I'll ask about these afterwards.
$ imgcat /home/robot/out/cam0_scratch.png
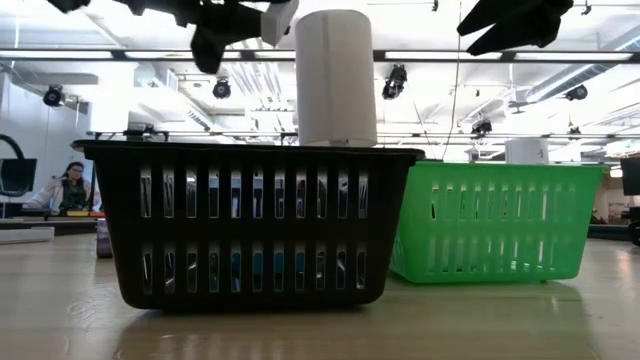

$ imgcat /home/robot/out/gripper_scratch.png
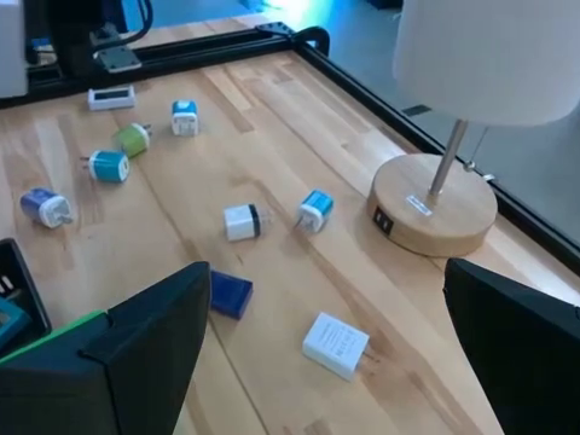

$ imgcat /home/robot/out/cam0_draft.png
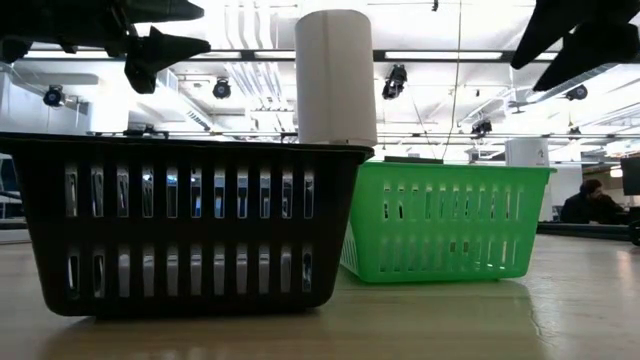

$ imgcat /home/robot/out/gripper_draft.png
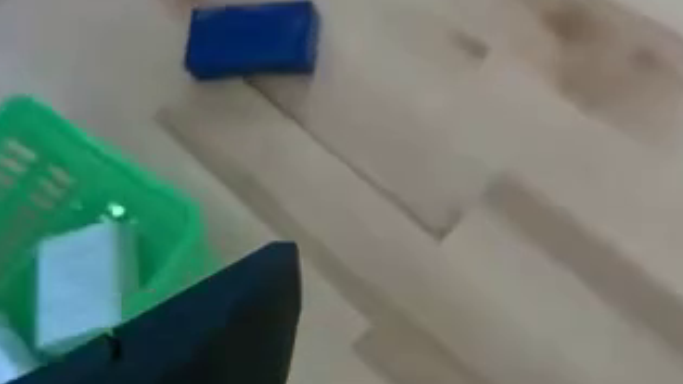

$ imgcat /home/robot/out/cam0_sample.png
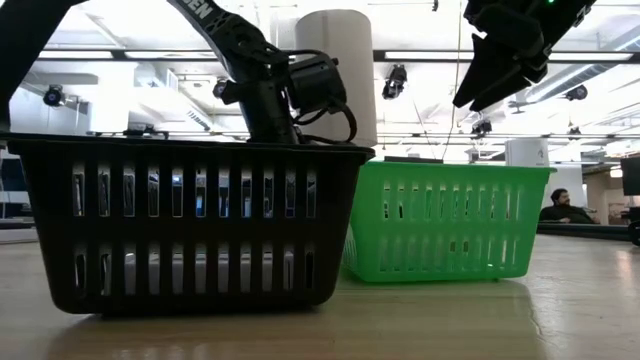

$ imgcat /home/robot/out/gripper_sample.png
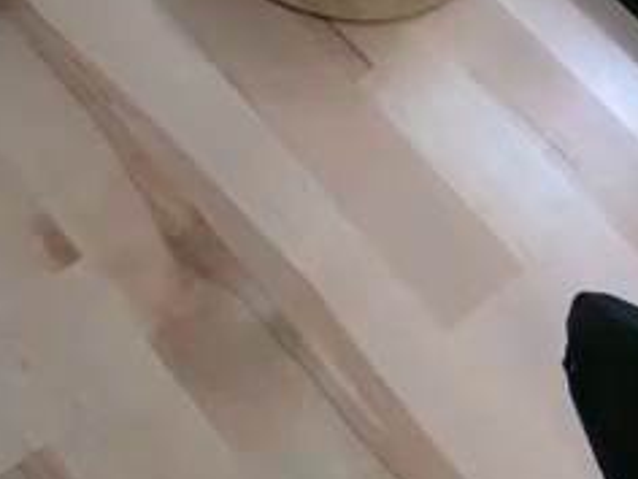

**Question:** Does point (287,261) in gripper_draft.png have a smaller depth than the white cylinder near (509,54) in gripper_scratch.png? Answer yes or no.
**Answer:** Yes.

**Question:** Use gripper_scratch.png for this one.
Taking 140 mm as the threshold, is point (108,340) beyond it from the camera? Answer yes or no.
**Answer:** No.

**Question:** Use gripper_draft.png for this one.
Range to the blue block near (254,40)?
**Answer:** 348 mm.

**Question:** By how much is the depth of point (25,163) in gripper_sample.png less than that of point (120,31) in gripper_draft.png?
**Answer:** 96 mm.

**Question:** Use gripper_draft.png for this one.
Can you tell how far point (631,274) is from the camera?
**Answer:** 275 mm.

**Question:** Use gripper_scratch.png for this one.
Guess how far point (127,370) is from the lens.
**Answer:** 65 mm.

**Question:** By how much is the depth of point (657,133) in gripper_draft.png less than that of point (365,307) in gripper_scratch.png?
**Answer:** 80 mm.

